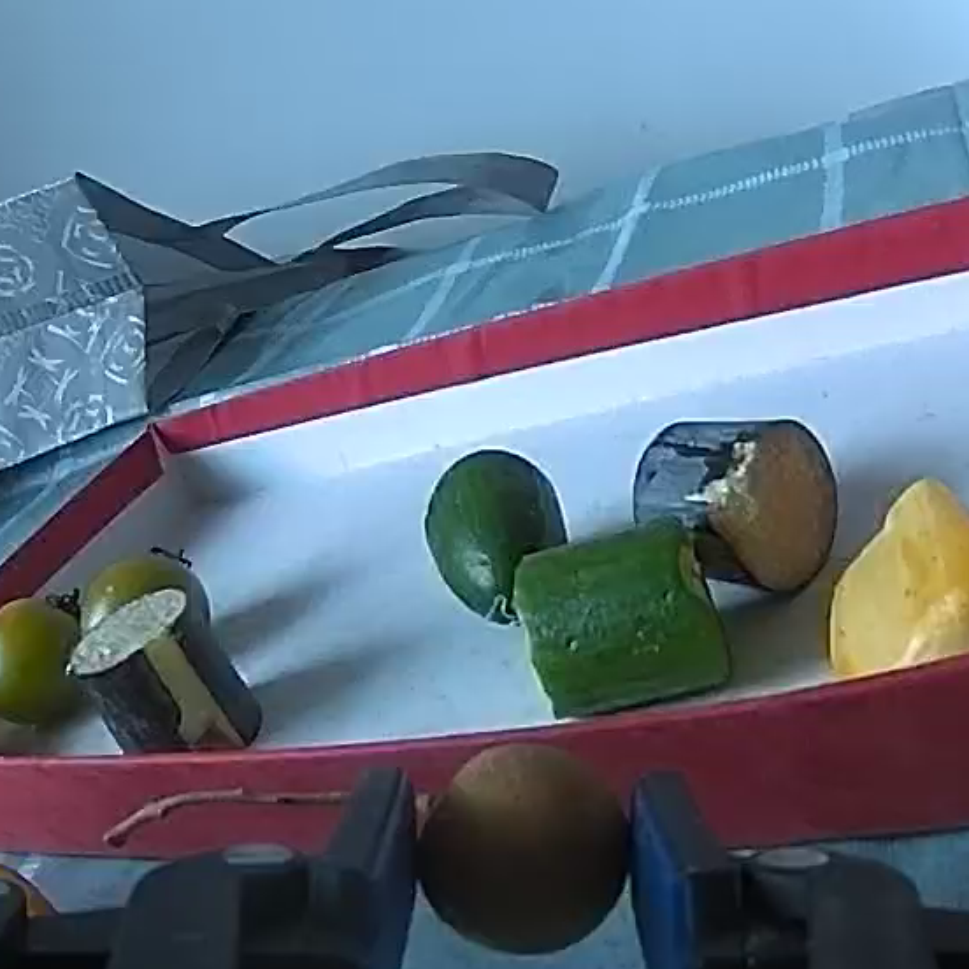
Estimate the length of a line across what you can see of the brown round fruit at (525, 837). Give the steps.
Actual size: about 2.1 cm
Edges: (516, 955), (533, 747)
Size in the image = sqrt((533 - 516)^2 + (955 - 747)^2) = 209 px
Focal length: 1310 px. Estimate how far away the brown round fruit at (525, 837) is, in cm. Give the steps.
Distance = focal length * actual size / size in the image = 1310 * 2.1 / 209 = 13.2 cm
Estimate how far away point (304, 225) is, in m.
0.65
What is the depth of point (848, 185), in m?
0.50
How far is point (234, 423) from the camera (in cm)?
44.1
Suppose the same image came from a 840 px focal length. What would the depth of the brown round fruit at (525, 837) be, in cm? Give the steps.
Distance = focal length * actual size / size in the image = 840 * 2.1 / 209 = 8.4 cm
